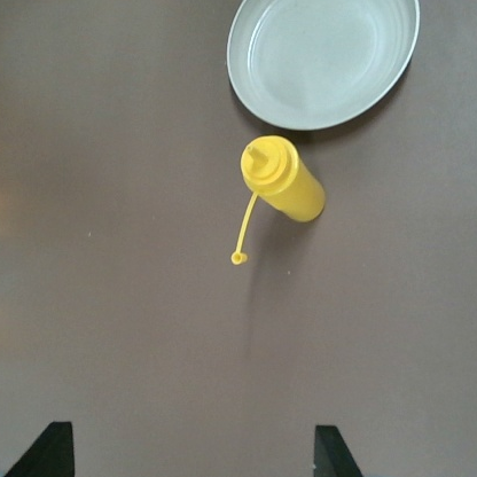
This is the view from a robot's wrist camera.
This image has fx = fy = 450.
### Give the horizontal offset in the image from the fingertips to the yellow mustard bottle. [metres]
right 0.051 metres

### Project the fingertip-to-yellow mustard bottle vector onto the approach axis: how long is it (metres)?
0.198 metres

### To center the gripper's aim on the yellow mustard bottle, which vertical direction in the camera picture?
up

